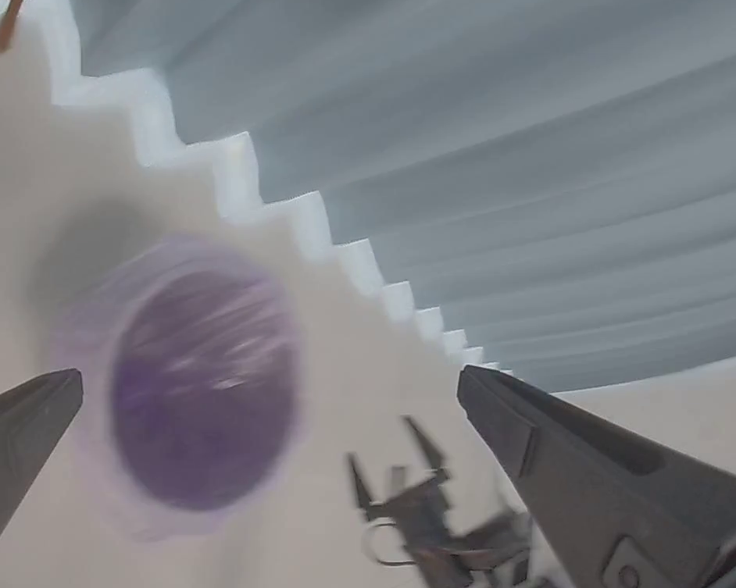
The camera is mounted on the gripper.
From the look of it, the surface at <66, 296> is 420 mm from the camera.
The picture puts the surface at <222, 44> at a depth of 441 mm.
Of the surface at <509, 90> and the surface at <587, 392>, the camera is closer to the surface at <509, 90>.
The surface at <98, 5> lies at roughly 340 mm from the camera.
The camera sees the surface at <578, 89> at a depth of 423 mm.
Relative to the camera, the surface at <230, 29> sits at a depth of 425 mm.
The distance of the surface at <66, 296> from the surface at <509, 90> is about 610 mm.
